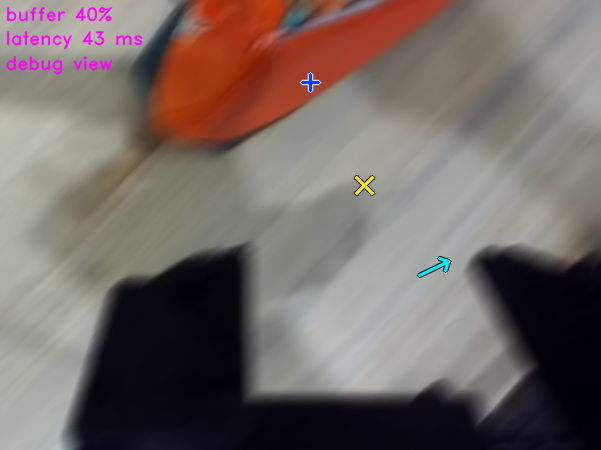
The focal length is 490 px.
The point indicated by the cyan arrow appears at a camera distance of 406 millimeters.
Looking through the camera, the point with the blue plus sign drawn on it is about 278 millimeters away.
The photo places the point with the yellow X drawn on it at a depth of 367 millimeters.
